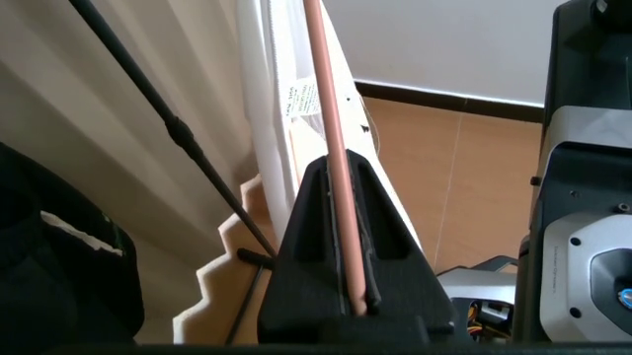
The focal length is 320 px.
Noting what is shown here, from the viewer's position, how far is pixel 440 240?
3.952 ft

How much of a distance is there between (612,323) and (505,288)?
693 mm

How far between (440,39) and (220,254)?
1.218 m

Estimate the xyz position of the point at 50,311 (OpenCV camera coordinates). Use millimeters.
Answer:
(-245, 125, 299)

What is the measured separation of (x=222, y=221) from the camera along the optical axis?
1.220m

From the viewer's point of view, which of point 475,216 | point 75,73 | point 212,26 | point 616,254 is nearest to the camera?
point 616,254

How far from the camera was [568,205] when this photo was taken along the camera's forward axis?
31.9 cm

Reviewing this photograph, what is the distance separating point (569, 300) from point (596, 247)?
0.057 metres

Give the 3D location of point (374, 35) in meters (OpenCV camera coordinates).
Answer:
(0.260, -0.600, 1.337)

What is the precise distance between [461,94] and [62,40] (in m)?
1.410

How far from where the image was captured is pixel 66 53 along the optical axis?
609 mm

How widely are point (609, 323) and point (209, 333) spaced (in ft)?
3.785

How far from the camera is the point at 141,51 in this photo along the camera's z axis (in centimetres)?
72.3

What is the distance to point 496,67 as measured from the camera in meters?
1.272

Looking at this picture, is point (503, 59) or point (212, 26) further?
point (503, 59)

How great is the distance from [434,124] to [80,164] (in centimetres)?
135.9

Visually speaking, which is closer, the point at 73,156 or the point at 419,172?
the point at 73,156

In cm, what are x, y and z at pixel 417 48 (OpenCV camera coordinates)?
(43.3, -53.6, 132.1)

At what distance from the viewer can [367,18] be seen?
1.283 metres

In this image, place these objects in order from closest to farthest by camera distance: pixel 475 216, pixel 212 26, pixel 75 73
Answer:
pixel 75 73
pixel 212 26
pixel 475 216

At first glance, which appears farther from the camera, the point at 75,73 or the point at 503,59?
the point at 503,59

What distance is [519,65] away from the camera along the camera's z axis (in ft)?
4.043

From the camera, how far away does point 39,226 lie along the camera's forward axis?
0.330 meters
